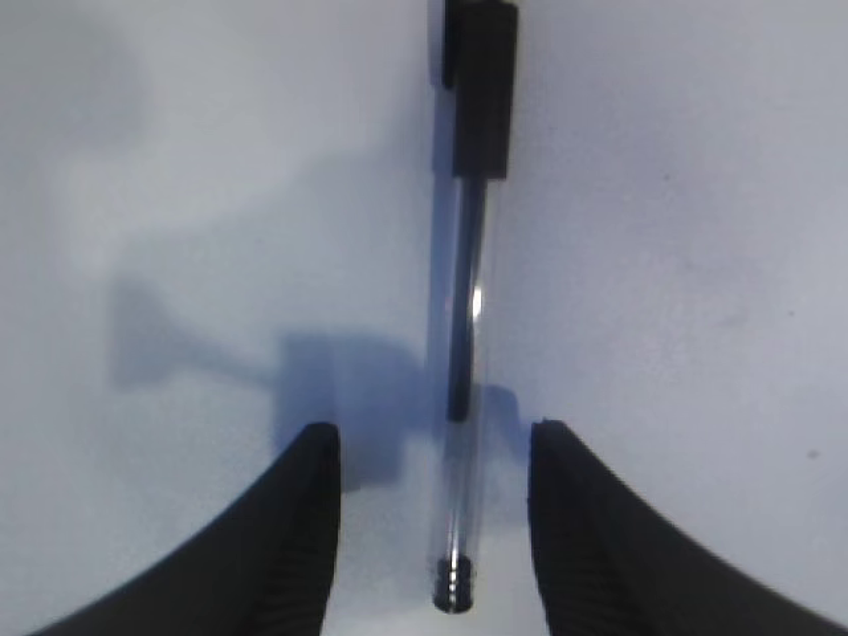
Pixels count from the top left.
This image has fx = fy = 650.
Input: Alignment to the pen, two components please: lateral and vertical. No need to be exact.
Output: Right by 8mm, up by 76mm.
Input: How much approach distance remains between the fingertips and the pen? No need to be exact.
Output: 24mm.
